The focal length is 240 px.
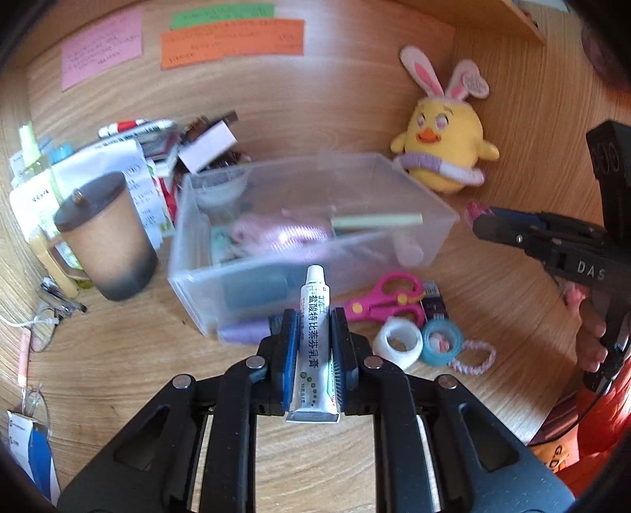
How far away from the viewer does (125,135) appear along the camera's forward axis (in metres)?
0.184

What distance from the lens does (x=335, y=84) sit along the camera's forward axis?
0.325 metres

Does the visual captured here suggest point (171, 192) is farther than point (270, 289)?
Yes

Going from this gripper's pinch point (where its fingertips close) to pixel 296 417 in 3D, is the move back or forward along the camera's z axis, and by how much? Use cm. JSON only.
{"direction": "back", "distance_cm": 4.8}

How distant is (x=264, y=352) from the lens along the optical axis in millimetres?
88

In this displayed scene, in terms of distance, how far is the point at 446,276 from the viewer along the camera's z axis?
0.252m

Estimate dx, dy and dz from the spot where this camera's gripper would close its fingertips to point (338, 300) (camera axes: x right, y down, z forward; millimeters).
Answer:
(22, 8, 93)

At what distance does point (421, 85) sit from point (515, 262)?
35.3cm

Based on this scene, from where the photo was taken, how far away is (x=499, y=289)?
238mm

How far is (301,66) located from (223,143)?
0.177m

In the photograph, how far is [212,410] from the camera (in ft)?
0.208

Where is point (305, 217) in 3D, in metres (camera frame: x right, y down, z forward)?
(-0.013, -0.050, 0.317)

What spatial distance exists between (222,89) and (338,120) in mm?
204

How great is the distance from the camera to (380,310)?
0.208 meters

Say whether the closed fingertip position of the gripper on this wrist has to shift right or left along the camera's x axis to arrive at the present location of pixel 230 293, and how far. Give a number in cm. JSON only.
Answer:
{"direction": "left", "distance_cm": 6.2}

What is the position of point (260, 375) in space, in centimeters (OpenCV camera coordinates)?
(-1.8, 4.0, 7.3)

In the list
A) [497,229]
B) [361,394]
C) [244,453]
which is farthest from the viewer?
[497,229]

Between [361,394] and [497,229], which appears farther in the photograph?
[497,229]

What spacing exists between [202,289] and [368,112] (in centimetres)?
40.4

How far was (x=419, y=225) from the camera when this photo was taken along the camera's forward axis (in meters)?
0.196

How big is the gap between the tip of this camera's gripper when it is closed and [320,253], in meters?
0.057

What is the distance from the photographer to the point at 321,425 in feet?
0.468

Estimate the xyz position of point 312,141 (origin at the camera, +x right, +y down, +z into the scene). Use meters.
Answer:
(-0.005, -0.195, 0.384)

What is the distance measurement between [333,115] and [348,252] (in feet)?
0.973

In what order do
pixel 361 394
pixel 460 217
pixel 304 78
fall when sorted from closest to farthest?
pixel 361 394
pixel 304 78
pixel 460 217

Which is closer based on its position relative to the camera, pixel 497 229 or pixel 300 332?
pixel 300 332
